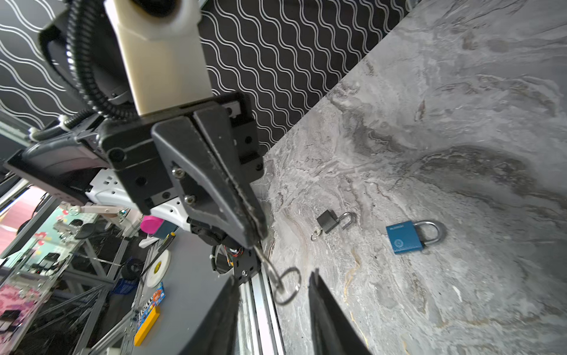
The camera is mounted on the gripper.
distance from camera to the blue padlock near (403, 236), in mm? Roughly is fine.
Approx. 269 mm
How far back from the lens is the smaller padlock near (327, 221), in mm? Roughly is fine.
Approx. 363 mm
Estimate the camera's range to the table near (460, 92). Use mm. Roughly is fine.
Approx. 338 mm
